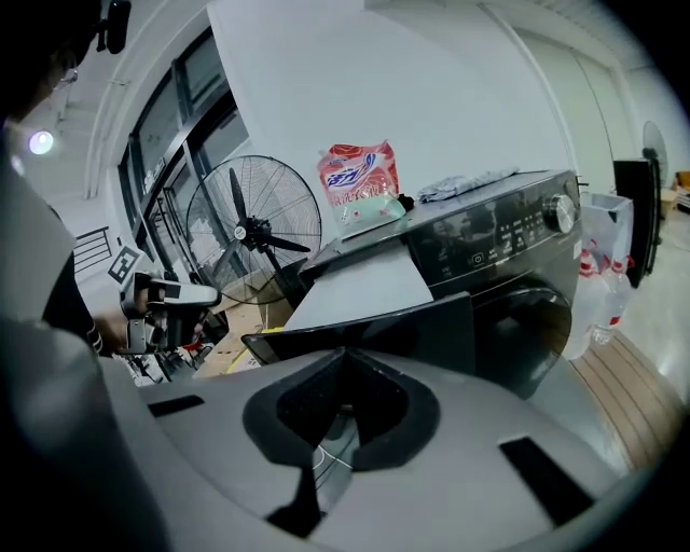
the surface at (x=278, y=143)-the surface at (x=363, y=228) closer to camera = the surface at (x=363, y=228)
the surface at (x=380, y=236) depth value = 26.3 centimetres
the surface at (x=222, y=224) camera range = 145.1 centimetres
